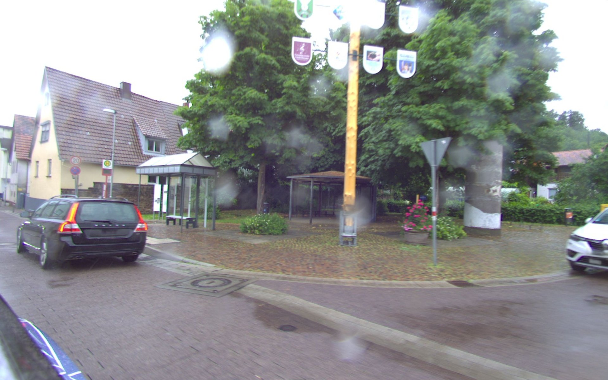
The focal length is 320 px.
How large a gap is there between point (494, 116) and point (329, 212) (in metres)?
14.3

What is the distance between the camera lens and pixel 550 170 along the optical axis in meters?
15.1

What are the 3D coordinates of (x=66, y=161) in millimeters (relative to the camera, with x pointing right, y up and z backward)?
(-15459, 1768, -20938)

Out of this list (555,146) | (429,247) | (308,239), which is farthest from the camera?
(555,146)

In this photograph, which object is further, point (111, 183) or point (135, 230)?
point (111, 183)

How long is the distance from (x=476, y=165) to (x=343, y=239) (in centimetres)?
741

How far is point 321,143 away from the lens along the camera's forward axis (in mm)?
13314

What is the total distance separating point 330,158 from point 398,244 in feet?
42.0

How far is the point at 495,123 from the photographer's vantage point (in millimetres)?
10511

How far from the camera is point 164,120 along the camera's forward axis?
2910 cm

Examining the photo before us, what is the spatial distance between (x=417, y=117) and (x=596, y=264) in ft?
22.8

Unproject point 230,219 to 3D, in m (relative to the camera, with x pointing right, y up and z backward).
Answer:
(-3.98, -1.74, -18.24)

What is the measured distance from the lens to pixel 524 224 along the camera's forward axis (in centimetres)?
1708

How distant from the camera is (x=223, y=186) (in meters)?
25.5

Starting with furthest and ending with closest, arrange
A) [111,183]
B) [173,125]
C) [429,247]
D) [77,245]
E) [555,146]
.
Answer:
1. [173,125]
2. [111,183]
3. [555,146]
4. [429,247]
5. [77,245]

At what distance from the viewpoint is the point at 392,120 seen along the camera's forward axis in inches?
519

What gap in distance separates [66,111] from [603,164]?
3451 cm

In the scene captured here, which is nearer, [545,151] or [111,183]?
[545,151]

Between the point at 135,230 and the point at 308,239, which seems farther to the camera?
the point at 308,239

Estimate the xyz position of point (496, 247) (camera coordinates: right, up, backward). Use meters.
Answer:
(6.30, -1.83, -10.09)

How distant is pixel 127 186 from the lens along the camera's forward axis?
21.4m

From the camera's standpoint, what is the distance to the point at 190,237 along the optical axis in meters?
10.7

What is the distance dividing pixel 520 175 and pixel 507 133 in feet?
28.1
